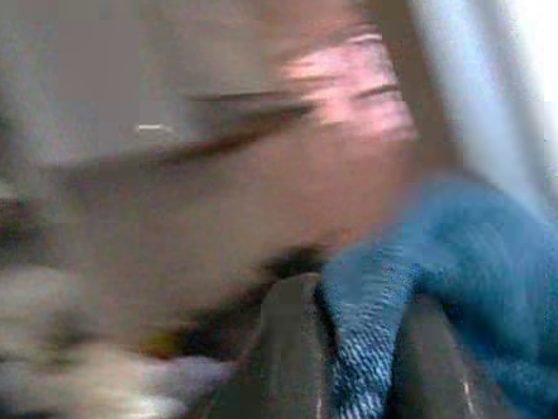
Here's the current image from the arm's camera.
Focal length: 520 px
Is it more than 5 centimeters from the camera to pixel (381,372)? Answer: Yes
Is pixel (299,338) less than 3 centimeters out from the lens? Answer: No
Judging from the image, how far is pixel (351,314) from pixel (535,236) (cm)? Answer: About 4.3 centimeters
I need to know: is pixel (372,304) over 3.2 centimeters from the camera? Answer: Yes
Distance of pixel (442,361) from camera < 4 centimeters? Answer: No
